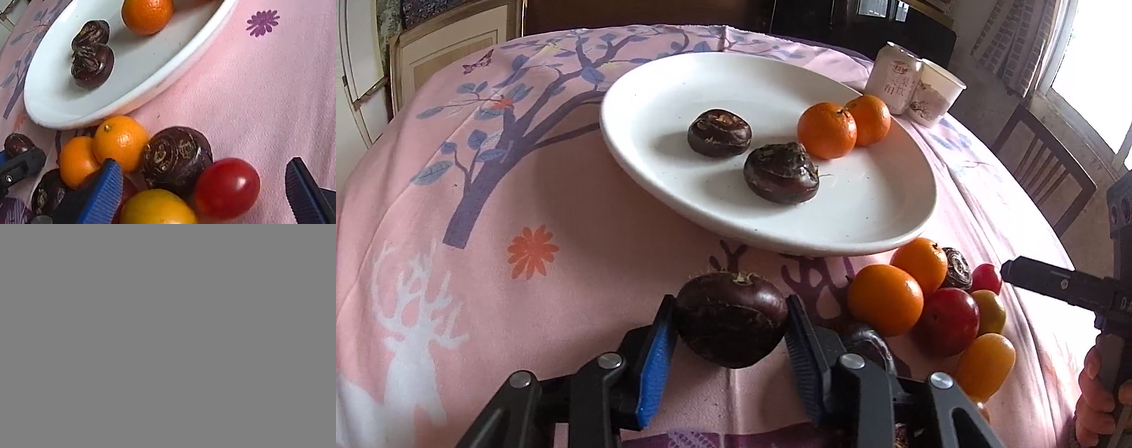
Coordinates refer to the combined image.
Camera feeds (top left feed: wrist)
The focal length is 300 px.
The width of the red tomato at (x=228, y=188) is 3 cm.
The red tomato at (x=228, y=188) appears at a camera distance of 13 cm.
